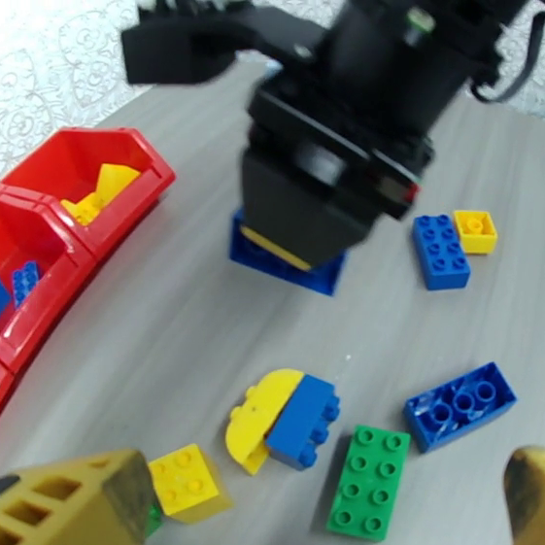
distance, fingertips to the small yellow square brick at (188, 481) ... 122 millimeters
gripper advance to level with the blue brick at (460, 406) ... 110 millimeters
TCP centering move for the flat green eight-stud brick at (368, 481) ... 24 millimeters to the right, then 99 millimeters down
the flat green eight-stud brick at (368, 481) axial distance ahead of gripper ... 68 millimeters
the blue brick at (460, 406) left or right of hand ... right
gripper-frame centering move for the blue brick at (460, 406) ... 84 millimeters to the right, then 87 millimeters down
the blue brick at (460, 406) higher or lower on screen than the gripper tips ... higher
